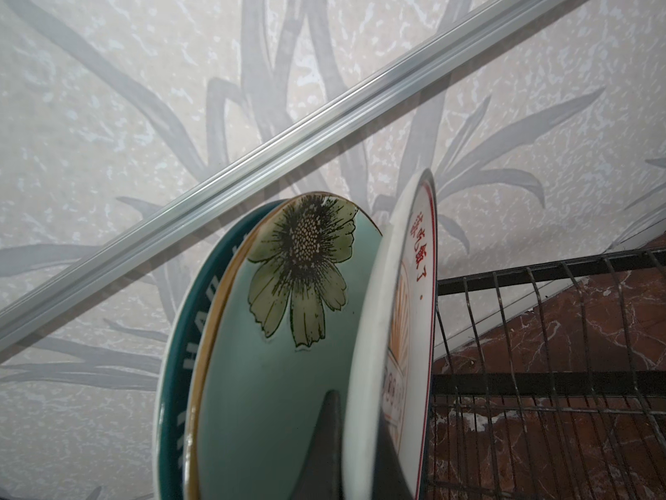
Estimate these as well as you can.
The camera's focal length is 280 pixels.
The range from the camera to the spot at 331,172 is 32.9 cm.
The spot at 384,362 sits 7.0 cm from the camera.
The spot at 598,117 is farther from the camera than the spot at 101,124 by 5.5 cm.
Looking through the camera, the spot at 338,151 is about 31.8 cm away.
